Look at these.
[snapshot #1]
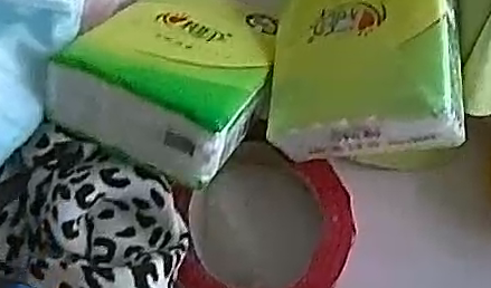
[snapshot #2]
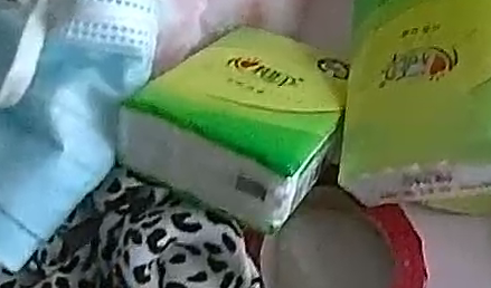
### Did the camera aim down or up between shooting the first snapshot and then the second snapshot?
up

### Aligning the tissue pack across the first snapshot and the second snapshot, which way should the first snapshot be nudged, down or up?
down

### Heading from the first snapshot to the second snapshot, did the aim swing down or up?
up

